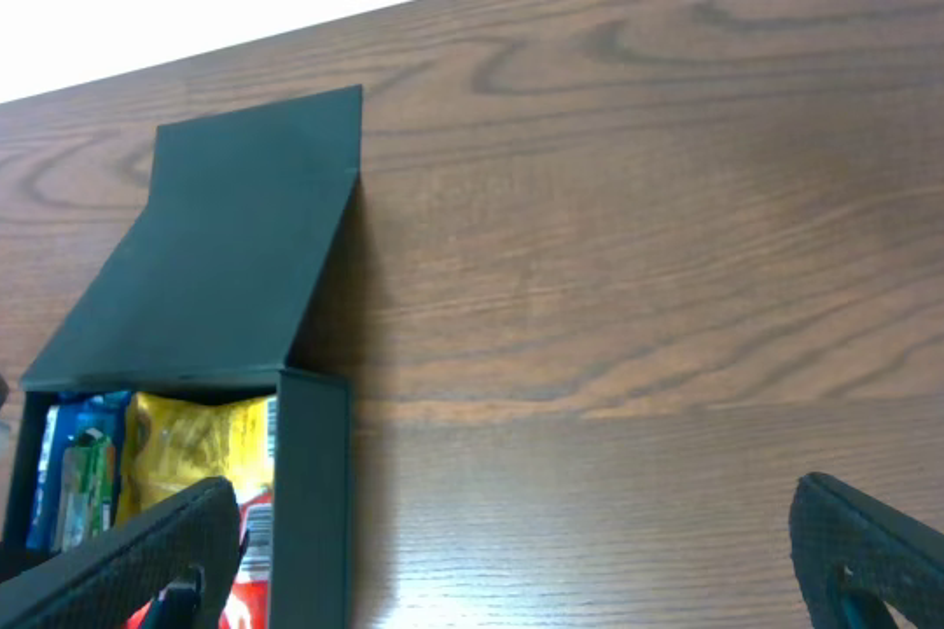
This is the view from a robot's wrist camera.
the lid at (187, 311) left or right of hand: left
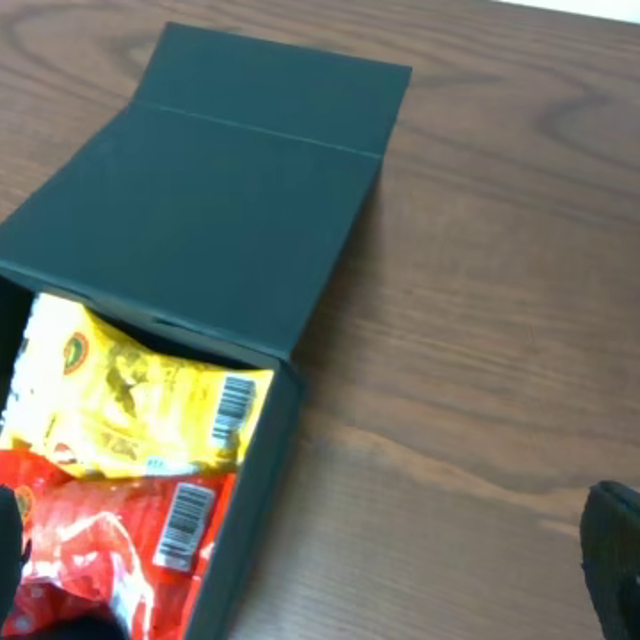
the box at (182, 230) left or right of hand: left
